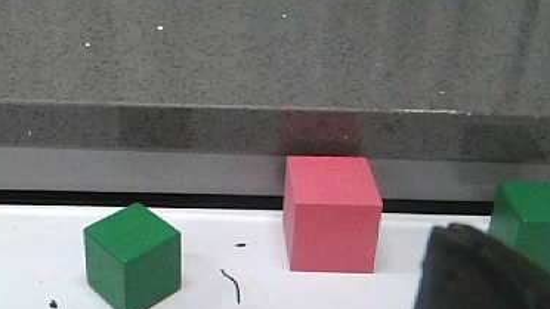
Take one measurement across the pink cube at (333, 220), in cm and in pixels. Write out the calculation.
Actual span ≈ 8.1 cm
Edges: (333, 157), (333, 271)
Span in the image = 271 - 157 = 114 px
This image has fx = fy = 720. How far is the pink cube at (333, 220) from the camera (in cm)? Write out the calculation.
Depth = focal length × actual span / span in the image = 720 × 8.1 / 114 = 51.2 cm
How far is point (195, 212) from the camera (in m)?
0.58
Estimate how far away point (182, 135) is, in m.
0.56
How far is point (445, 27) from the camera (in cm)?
67.7
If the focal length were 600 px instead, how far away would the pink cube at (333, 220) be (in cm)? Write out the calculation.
Depth = focal length × actual span / span in the image = 600 × 8.1 / 114 = 42.6 cm
